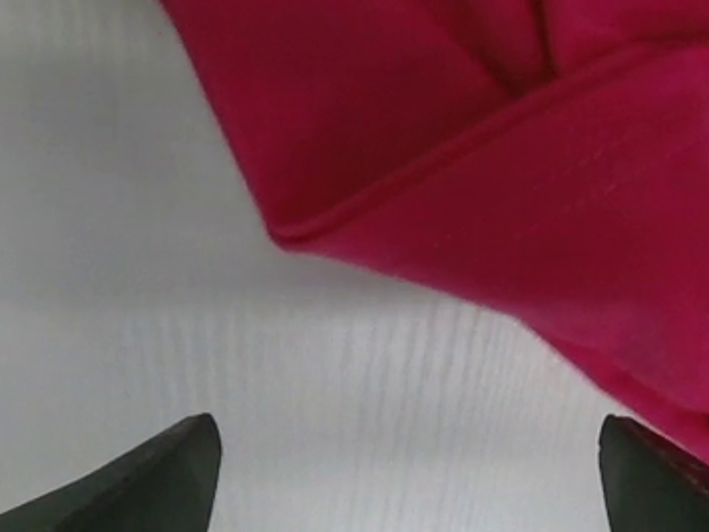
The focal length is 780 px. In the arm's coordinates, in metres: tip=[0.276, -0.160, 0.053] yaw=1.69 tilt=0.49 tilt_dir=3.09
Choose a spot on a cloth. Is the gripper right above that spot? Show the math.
Cloth: pixel (620, 100)
Going straight down, the gripper lands at: (393, 347)
Gap right in the image ≈ 0.041 m
Gap up in the image ≈ 0.059 m
Image right, in the arm's axes = (cos(yaw), sin(yaw)) = (cos(1.69), sin(1.69)) = (-0.119, 0.993)
Image up, in the arm's axes = (-sin(yaw), cos(yaw)) = (-0.993, -0.119)
Move = gap right × image right + gap up × image up = 0.041 × (-0.119, 0.993) + 0.059 × (-0.993, -0.119) = (-0.063, 0.034) m
Target = tip + move = (0.276, -0.160) + (-0.063, 0.034) = (0.213, -0.126) m
Length of the move = √((-0.063)² + 0.034²) = 0.072 m
Lined up (within 0.02 m)? 0.072 ≥ 0.02, so no
